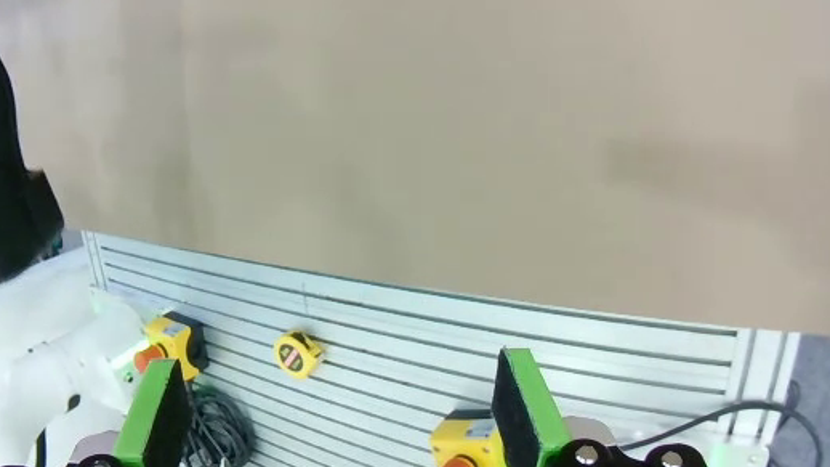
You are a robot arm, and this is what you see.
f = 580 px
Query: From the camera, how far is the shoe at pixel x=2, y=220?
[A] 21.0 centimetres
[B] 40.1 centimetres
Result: B
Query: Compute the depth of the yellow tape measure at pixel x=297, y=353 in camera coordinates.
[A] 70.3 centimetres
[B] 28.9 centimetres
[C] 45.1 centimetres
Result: A
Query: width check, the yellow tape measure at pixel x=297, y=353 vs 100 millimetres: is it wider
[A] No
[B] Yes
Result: A
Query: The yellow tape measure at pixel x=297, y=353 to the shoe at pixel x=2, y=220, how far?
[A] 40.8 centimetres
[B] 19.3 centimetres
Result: A
